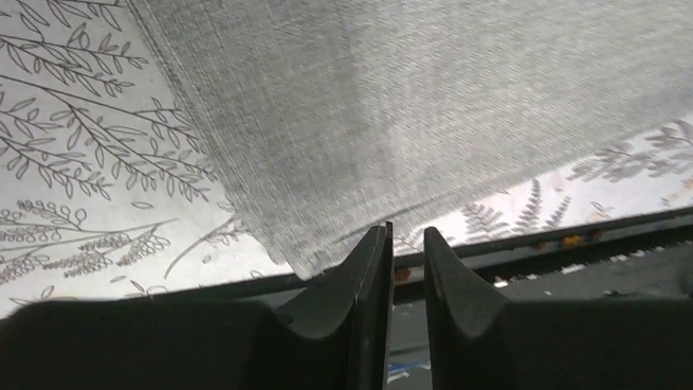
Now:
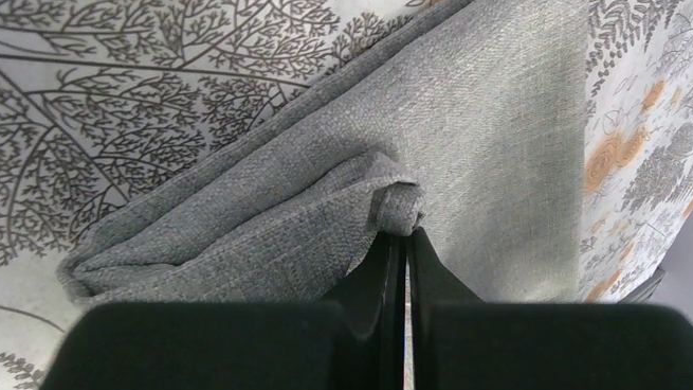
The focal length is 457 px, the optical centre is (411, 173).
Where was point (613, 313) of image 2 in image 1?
on the gripper
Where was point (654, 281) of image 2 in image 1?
out of view
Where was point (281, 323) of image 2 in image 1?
on the gripper
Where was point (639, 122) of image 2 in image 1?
out of view
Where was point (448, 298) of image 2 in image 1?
on the gripper
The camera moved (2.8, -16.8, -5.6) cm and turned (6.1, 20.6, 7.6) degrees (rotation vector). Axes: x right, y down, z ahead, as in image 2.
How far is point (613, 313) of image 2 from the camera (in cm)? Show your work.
Match in image 1: it moves with the camera, so can't triangulate
Depth: about 3.4 cm
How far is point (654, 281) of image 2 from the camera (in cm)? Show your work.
Match in image 1: out of view, so can't triangulate
Depth: about 66.7 cm
